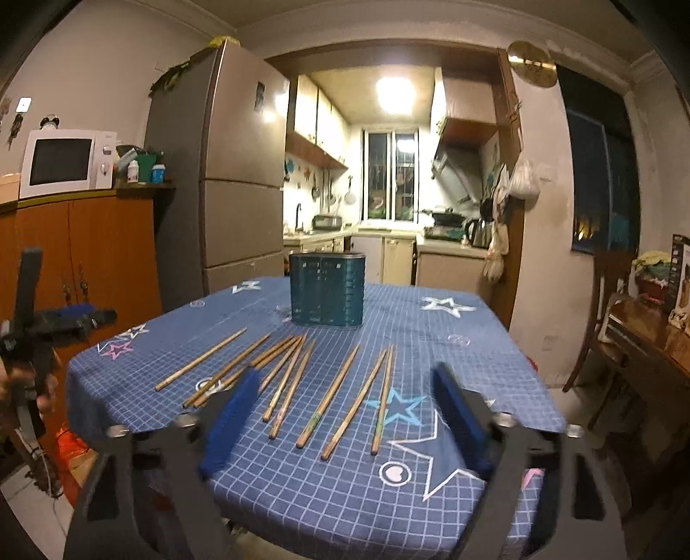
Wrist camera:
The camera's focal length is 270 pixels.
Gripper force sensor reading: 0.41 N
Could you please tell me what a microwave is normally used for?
A microwave is normally used for heating or cooking food.
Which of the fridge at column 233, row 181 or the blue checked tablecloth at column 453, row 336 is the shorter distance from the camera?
blue checked tablecloth
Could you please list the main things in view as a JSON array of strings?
["table", "tablecloth", "chopsticks", "teal container", "refrigerator", "microwave", "wooden cabinet", "kettle", "window", "ceiling light", "chair"]
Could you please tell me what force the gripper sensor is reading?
The gripper force sensor is reading 0.41 N.
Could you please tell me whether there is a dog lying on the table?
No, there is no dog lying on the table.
